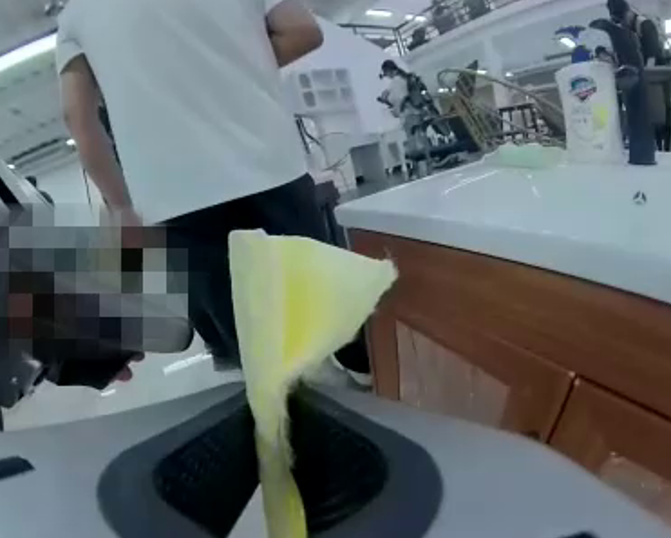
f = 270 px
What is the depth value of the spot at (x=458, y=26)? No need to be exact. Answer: Estimated at 162 inches.
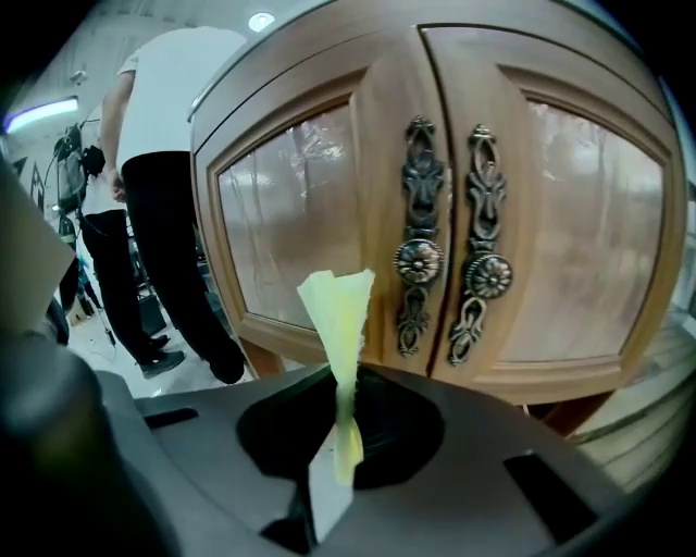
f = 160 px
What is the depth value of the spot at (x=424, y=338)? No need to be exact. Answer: Estimated at 4 inches.
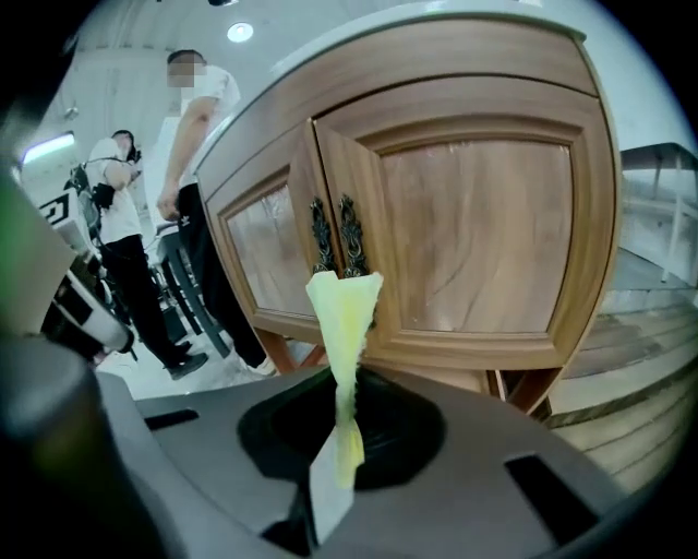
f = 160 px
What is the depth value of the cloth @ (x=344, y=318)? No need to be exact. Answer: Estimated at 3 inches.
